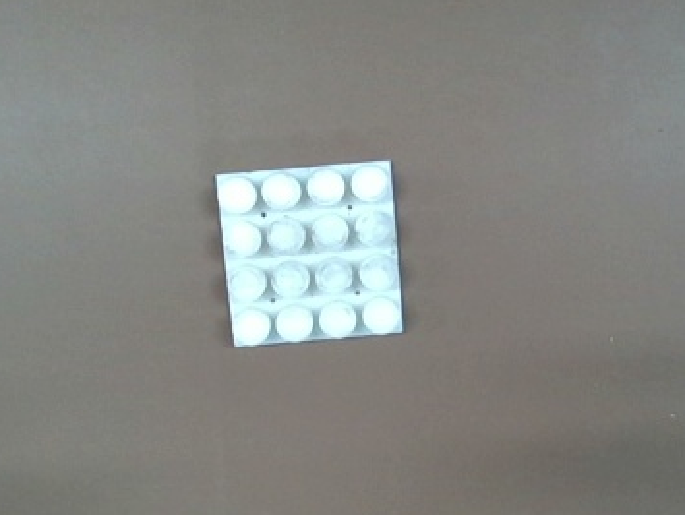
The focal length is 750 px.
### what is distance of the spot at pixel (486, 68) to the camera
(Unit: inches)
21.7 in from the camera.

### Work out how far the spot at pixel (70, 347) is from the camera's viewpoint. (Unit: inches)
Roughly 22.3 in.

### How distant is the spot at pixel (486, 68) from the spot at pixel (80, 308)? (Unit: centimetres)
I'd say 34.8 cm.

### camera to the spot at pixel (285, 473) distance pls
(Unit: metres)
Looks like 0.573 m.

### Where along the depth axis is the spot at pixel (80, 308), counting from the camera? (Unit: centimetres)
I'd estimate 56.5 cm.

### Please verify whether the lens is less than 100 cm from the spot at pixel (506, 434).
Yes.

